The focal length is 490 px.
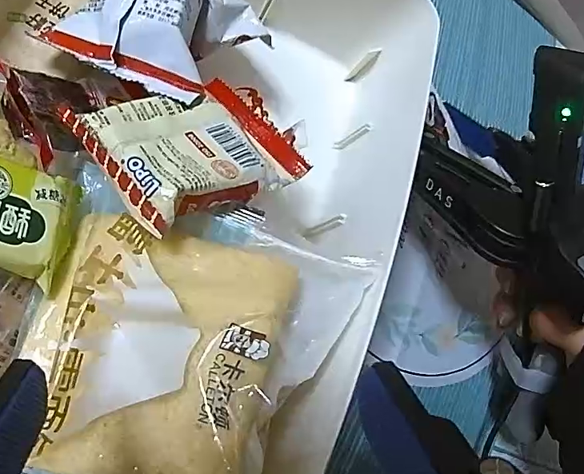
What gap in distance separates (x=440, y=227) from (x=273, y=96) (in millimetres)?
139

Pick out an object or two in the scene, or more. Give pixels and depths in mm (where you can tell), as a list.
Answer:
- large clear bread packet (184,378)
- bin (407,147): 215 mm

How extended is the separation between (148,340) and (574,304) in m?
0.184

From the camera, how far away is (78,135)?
6.96 inches

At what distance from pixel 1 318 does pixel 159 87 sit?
119 mm

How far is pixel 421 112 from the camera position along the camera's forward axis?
8.61 inches

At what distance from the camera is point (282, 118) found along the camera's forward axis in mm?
285

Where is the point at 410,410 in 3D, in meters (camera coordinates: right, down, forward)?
(0.027, 0.037, 0.100)

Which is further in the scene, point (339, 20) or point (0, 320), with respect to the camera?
point (339, 20)

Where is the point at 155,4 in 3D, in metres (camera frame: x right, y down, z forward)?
(-0.059, -0.108, 0.202)

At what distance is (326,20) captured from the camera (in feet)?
0.922

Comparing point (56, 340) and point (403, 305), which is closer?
point (56, 340)

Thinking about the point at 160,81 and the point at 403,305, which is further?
the point at 403,305

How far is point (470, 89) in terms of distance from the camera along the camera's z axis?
0.371m

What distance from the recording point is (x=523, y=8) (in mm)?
458

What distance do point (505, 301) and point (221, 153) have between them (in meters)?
0.187

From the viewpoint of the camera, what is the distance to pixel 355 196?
0.804 ft

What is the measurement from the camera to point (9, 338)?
16.5cm
